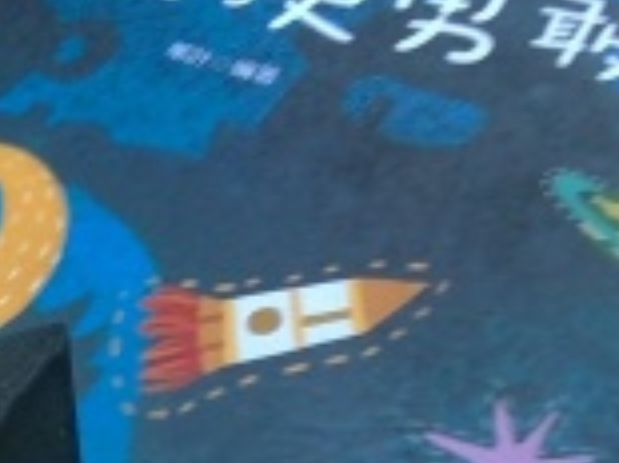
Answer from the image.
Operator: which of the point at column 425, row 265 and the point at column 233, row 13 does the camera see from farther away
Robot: the point at column 233, row 13
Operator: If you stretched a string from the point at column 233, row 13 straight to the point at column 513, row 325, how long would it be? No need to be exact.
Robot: 3 in
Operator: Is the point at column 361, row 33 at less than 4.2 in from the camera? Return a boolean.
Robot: false
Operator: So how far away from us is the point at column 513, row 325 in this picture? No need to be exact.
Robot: 5 in
